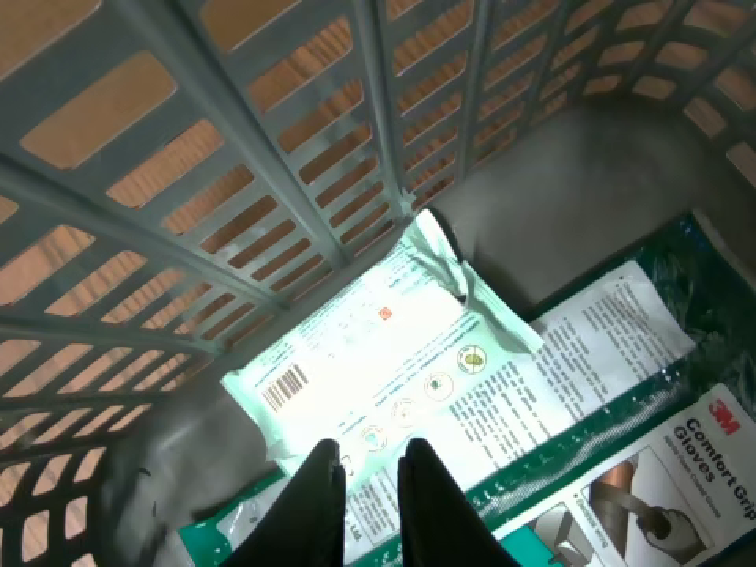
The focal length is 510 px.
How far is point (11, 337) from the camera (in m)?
0.124
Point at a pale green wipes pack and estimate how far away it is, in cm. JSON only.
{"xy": [416, 331], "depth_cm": 23.4}
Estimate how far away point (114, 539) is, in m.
0.250
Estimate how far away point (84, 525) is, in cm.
23.8
